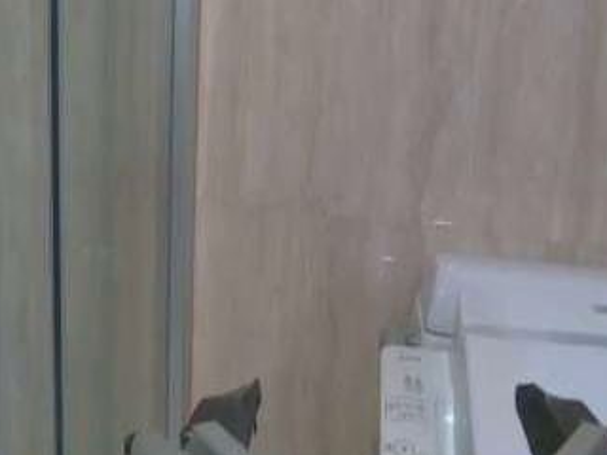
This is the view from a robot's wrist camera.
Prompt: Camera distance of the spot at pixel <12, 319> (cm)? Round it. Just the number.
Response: 64

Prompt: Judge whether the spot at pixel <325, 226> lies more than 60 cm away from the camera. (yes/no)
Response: Yes.

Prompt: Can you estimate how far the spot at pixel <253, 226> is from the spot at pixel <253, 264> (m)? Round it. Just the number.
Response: 0.05

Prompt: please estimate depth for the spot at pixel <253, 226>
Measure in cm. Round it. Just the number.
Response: 102

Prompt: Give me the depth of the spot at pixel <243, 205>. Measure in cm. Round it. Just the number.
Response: 101

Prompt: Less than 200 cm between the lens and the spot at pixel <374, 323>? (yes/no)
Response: Yes.

